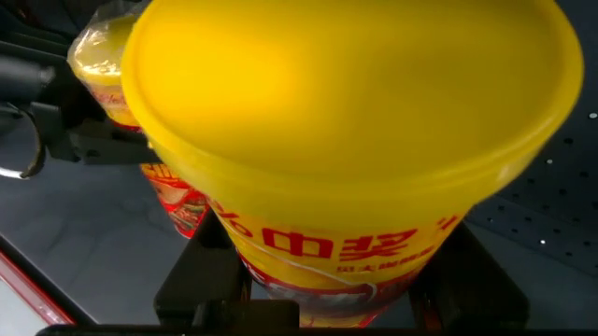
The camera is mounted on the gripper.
The z-distance from the camera to the spot at pixel (48, 200) is 36 centimetres.
Of the spot at pixel (35, 187) and the spot at pixel (559, 155), the more remote from the camera is the spot at pixel (35, 187).
Measured from the camera, the spot at pixel (42, 183) is 37 centimetres away.
